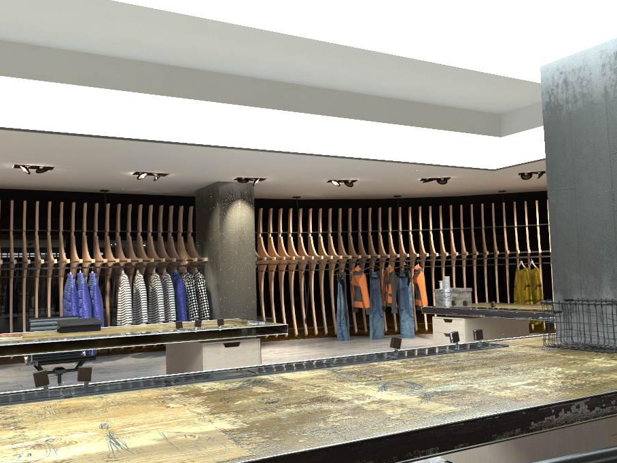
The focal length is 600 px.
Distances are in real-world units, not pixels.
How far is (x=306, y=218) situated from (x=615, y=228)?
14583mm

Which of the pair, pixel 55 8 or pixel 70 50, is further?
pixel 70 50

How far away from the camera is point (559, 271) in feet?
12.6

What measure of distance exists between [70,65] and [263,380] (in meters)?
2.64

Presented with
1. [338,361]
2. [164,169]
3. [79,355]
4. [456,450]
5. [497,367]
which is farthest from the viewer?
[164,169]

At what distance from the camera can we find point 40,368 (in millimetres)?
5739

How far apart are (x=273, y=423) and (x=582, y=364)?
1755 millimetres

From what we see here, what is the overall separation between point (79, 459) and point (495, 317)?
19.7 feet

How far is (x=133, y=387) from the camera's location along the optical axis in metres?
2.54

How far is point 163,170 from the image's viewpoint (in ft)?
28.4

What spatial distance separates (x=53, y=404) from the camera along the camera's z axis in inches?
89.8

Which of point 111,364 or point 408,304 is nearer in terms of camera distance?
point 111,364

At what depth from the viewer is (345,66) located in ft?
14.9

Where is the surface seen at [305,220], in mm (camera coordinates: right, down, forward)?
(-96, -337, 18638)

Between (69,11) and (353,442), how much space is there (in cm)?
299

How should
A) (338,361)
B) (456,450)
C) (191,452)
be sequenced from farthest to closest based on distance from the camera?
(338,361) > (456,450) > (191,452)

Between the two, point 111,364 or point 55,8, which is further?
point 111,364

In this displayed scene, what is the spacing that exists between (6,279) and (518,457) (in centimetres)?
1505

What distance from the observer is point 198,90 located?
4488mm

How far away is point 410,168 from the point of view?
9.12 metres

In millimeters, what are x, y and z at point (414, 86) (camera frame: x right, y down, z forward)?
(891, -1221, 5092)

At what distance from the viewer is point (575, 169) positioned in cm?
375

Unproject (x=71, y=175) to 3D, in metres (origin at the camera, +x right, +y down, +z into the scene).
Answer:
(-3.48, -0.83, 8.80)
